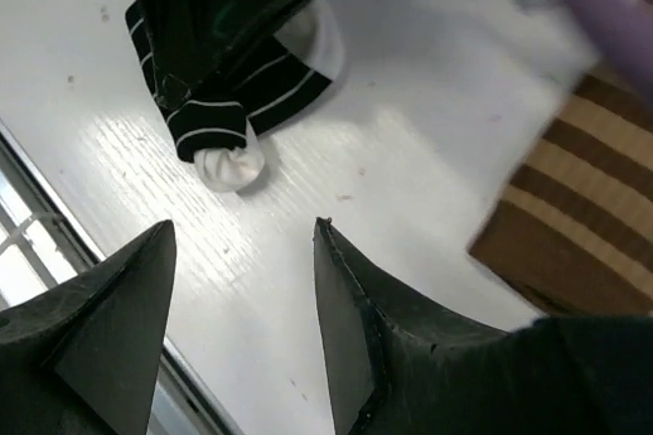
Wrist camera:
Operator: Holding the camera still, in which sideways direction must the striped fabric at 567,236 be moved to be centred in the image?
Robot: left
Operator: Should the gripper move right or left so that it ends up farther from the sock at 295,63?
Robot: left
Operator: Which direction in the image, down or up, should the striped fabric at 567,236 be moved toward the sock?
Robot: up
